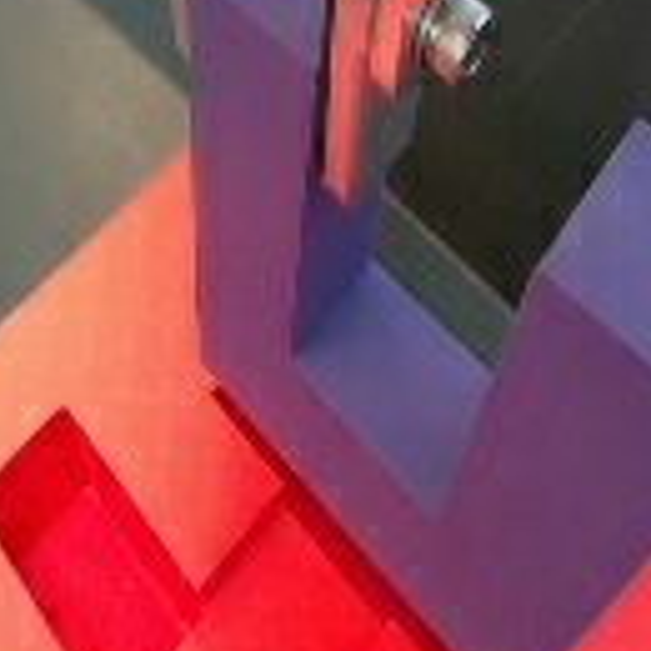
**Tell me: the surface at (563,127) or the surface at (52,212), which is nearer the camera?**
the surface at (563,127)

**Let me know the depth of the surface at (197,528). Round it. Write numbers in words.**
twenty-three centimetres

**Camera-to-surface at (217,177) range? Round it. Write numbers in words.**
sixteen centimetres

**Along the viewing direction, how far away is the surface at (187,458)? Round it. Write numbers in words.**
twenty-three centimetres

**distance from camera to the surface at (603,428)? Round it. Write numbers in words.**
twelve centimetres

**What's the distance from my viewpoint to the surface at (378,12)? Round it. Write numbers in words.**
eleven centimetres

